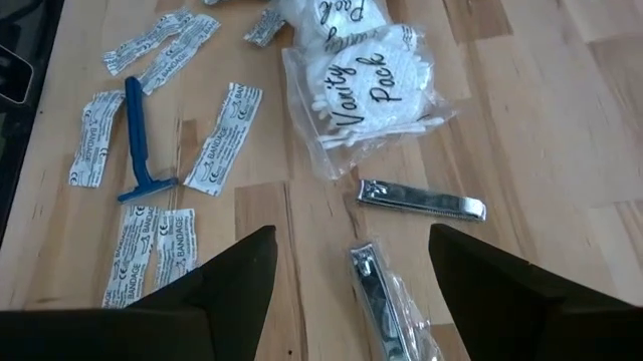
Q: Which side would I find the bare nail clipper at column 422, row 202 on relative to my fingers, left or right?
A: Right
Q: In tool terms, how much left/right and up/down until the tool tip points at the wrapped nail clipper at column 382, row 300?
A: 0.020 metres right; 0.073 metres down
Q: What distance along the pointing axis separates the jaws from the bare nail clipper at column 422, row 202?
A: 0.089 metres
